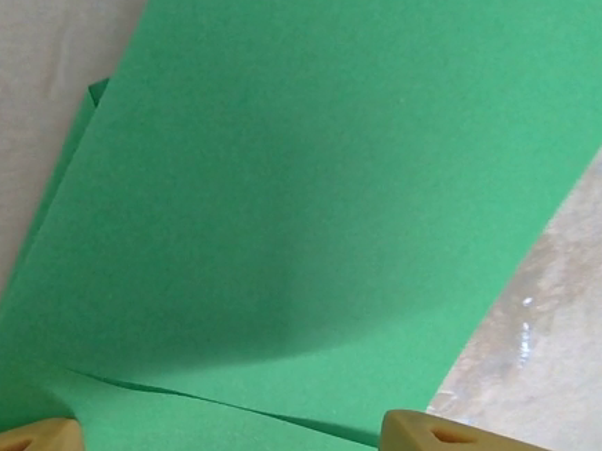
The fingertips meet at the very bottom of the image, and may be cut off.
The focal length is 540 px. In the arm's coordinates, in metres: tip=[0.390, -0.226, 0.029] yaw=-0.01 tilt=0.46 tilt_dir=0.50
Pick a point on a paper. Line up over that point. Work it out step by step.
Paper: at (355, 105)
Where the gripper would land: (205, 408)
Offset right in the picture ≈ 0.028 m
Offset up in the picture ≈ 0.056 m
Picture right, in the arm's axes = (cos(yaw), sin(yaw)) = (cos(-0.01), sin(-0.01)) = (1.000, -0.010)
Picture up, in the arm's axes = (-sin(yaw), cos(yaw)) = (0.010, 1.000)
Move = offset right * picture right + offset up * picture up = 0.028 * (1.000, -0.010) + 0.056 * (0.010, 1.000) = (0.029, 0.056) m
Goal = tip + move = (0.390, -0.226) + (0.029, 0.056) = (0.419, -0.170) m
Length of the move = sqrt(0.029^2 + 0.056^2) = 0.063 m
Lined up already (within 0.02 m)? 0.063 >= 0.02, so no
